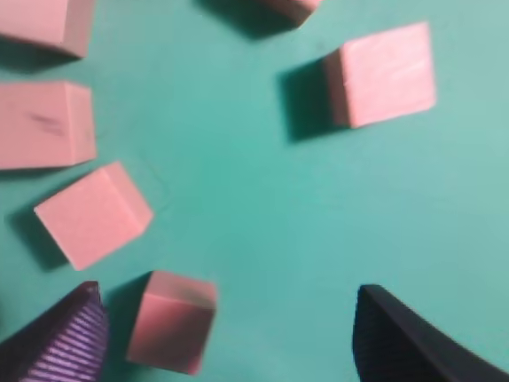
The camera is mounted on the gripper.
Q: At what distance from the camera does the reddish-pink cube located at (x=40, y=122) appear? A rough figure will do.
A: 16 centimeters
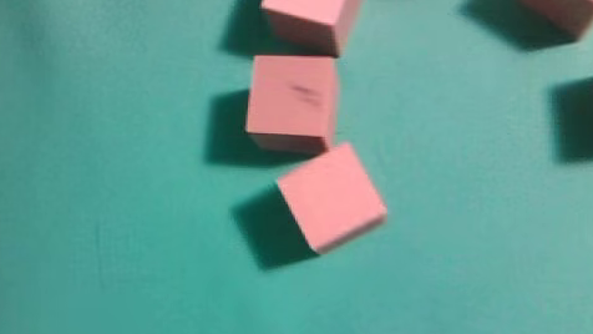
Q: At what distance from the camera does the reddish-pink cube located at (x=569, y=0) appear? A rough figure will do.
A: 22 centimeters
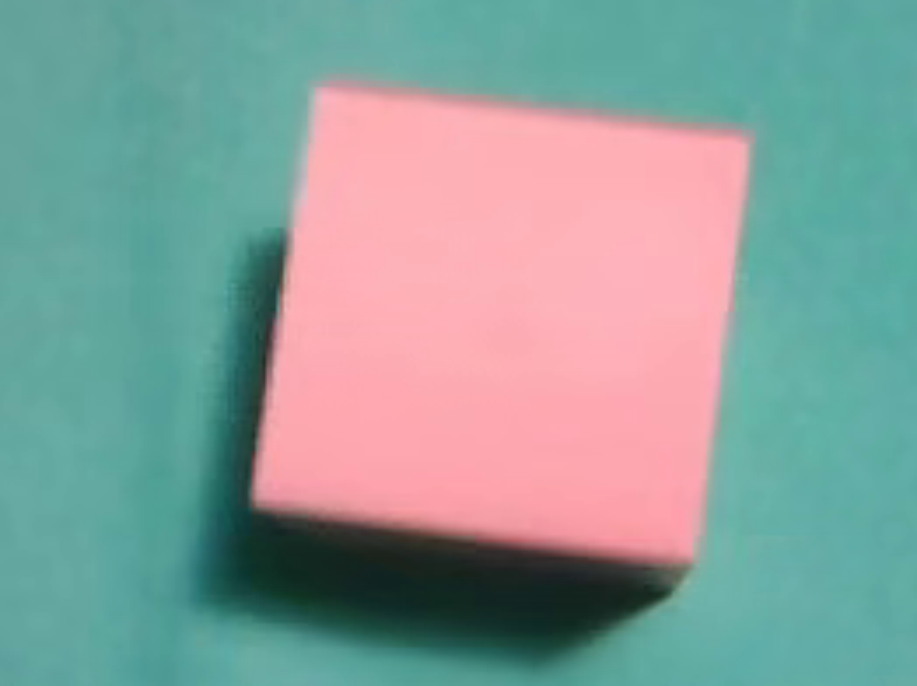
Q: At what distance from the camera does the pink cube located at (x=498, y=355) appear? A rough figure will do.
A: 12 centimeters
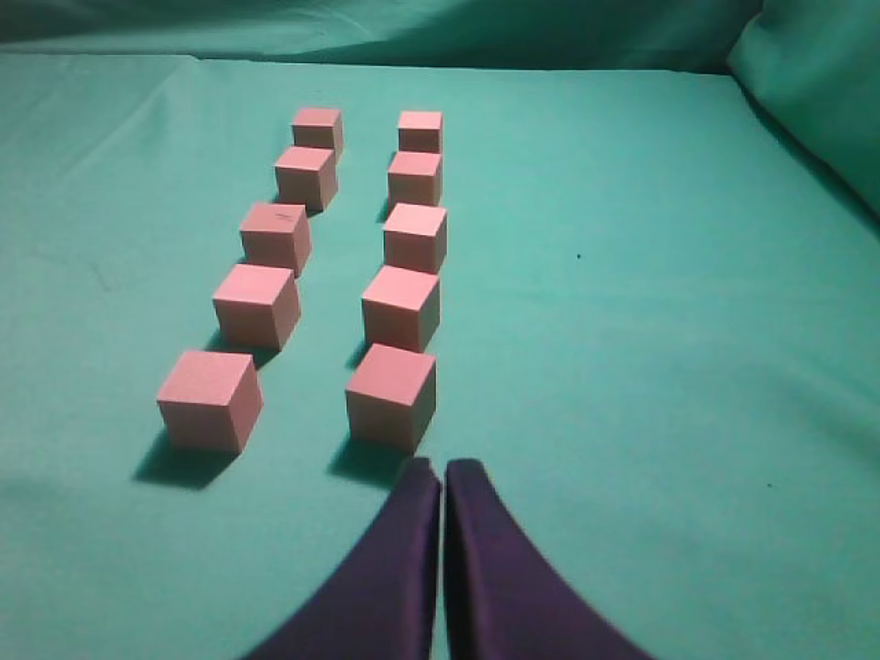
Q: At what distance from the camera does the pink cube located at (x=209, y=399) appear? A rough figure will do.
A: 26 centimeters
